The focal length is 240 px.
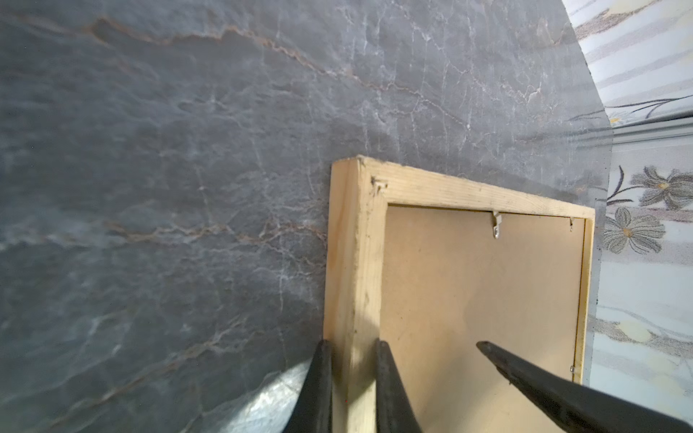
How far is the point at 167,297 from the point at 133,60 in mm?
61

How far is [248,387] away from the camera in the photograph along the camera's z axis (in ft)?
0.283

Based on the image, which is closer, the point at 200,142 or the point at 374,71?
the point at 200,142

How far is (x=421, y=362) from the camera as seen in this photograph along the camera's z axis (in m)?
0.129

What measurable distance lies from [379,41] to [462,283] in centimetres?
13.4

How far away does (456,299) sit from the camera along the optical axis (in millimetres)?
146

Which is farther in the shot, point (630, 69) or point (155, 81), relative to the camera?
point (630, 69)

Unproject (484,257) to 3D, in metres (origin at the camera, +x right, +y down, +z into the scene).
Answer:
(0.088, 0.028, 0.164)

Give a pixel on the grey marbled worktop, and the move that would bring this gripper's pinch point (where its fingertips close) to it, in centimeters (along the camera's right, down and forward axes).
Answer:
(150, 188), offset (-5.6, -5.8, -2.7)

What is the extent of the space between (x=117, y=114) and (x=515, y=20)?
0.276 m

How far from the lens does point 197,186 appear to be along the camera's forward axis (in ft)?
0.243

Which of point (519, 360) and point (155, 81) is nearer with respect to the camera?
point (155, 81)

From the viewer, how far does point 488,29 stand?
0.176 m

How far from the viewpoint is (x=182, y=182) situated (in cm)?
7.2

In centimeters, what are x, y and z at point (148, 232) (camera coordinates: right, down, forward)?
(-5.8, 0.5, 6.8)

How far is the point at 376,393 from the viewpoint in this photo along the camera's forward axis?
0.069 m

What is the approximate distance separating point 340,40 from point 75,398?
0.445ft

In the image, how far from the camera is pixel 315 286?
10.0 centimetres
